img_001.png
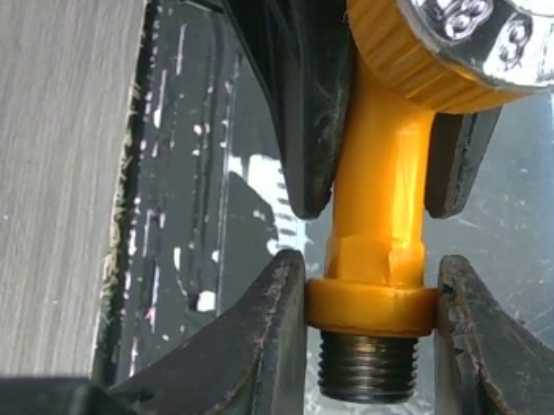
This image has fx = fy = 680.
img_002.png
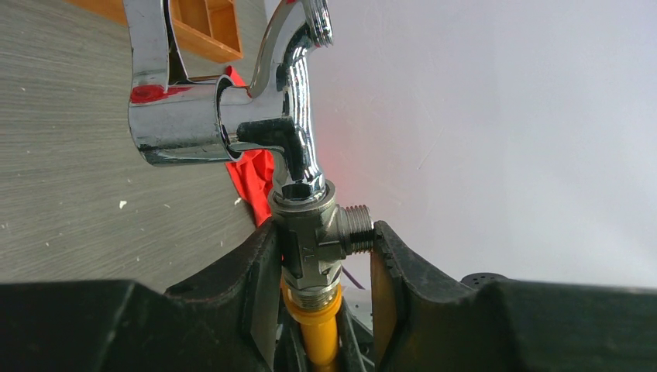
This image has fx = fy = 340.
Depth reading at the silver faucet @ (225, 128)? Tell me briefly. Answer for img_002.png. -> 10.3 centimetres or so.
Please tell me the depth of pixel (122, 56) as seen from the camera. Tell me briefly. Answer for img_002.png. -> Roughly 37.7 centimetres.
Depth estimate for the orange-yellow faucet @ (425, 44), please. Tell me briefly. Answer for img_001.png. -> Approximately 9.2 centimetres.
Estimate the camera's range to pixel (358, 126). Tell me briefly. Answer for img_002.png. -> Maybe 80.9 centimetres.
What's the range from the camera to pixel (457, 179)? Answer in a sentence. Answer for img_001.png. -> The camera is 14.8 centimetres from pixel (457, 179).
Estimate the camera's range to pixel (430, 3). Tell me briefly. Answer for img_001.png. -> 8.6 centimetres from the camera.
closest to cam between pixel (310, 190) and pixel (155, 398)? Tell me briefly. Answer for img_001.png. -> pixel (155, 398)
